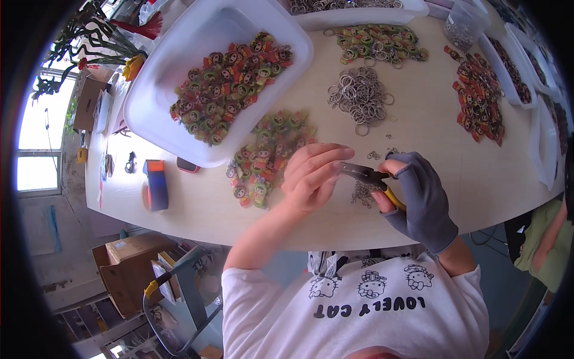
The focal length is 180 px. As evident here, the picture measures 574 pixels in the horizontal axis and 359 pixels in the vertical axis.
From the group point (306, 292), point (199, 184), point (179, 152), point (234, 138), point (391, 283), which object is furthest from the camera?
point (199, 184)

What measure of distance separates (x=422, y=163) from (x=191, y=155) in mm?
384

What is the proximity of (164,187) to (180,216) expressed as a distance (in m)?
0.102

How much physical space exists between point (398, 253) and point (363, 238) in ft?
0.381

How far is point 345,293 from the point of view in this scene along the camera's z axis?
0.222 metres

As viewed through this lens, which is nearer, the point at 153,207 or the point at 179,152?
the point at 179,152

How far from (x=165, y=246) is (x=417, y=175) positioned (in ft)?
4.696

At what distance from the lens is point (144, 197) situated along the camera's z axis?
1.372 ft

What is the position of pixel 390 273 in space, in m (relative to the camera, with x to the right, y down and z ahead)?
(0.140, 0.148, 0.235)

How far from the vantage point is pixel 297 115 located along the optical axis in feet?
1.085

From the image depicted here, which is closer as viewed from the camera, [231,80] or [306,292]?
[306,292]

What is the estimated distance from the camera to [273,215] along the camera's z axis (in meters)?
0.289

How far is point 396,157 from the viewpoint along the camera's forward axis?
186 mm

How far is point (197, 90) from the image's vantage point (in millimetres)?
295

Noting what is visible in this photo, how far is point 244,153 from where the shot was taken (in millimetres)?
349

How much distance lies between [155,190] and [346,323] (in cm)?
54.3

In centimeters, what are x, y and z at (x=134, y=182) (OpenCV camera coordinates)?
(-65.6, 1.7, 50.3)

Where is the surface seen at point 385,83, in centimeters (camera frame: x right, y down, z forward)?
(16.3, -18.1, 29.1)

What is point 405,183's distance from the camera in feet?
0.531

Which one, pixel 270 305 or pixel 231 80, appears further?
pixel 231 80

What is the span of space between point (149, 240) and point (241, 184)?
1.299 m

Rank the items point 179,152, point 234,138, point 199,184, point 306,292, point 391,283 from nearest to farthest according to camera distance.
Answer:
point 391,283, point 306,292, point 179,152, point 234,138, point 199,184

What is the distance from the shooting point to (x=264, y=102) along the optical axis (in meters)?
0.338
